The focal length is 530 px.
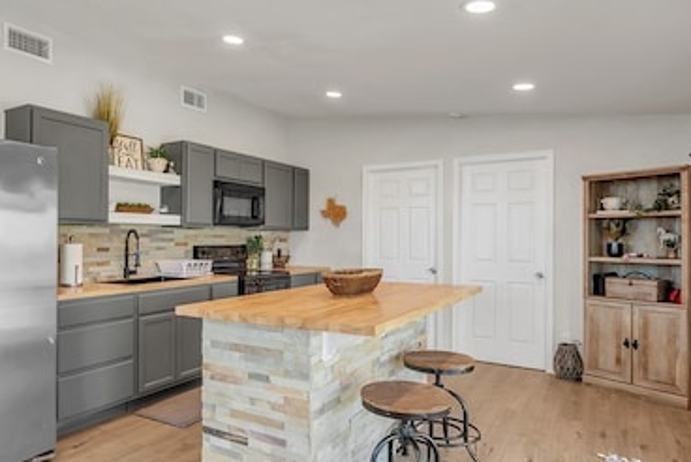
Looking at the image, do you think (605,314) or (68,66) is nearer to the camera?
(68,66)

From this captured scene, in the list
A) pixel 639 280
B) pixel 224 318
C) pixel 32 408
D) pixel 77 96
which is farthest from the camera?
pixel 639 280

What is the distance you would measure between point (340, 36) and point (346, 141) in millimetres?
2925

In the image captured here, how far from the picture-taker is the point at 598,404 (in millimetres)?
4336

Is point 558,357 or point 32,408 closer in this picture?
point 32,408

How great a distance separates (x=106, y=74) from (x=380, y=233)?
335 centimetres

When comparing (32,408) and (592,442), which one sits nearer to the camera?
(32,408)

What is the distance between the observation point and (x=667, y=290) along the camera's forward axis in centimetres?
472

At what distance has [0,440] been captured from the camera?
98.8 inches

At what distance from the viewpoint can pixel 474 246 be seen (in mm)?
5692

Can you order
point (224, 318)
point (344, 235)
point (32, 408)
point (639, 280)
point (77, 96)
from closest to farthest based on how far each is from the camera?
point (224, 318)
point (32, 408)
point (77, 96)
point (639, 280)
point (344, 235)

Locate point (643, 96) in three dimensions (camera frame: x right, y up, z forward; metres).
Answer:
(2.26, 1.03, 4.44)

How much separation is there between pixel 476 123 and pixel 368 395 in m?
4.00

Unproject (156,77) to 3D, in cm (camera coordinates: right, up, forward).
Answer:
(-168, 135, 454)

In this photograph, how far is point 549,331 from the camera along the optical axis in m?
5.36

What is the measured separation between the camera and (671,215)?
4.59m

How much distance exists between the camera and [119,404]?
351 centimetres

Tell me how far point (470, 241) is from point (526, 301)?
0.80 m

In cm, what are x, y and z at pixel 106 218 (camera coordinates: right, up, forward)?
(-176, 9, 370)

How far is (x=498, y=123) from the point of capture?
5627 millimetres

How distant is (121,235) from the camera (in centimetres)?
421

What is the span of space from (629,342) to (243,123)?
4.15m

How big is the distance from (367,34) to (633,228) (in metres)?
3.25
